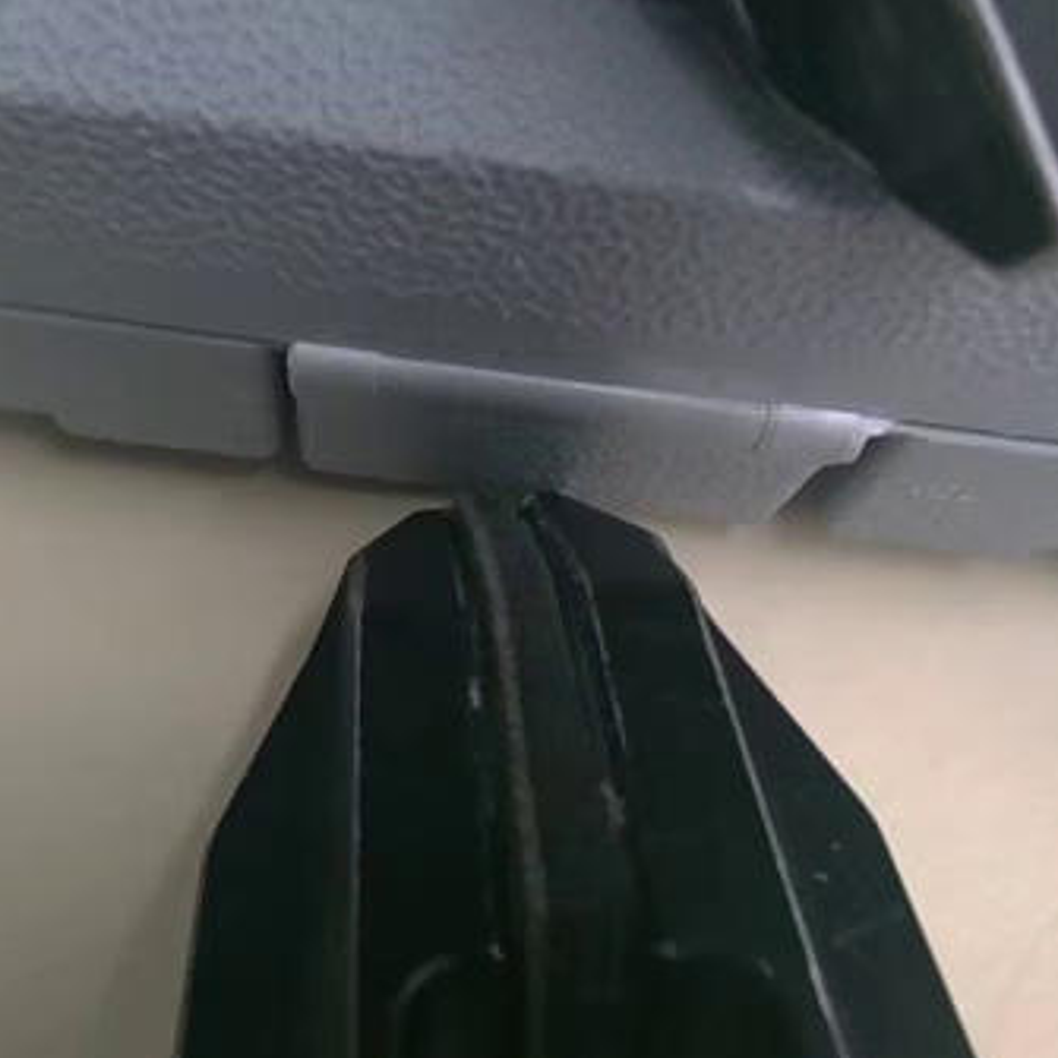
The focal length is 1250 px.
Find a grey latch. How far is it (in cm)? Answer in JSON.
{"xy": [535, 431], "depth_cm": 8.5}
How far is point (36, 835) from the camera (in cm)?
9.2
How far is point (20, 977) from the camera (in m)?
0.09
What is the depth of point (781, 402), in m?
0.09
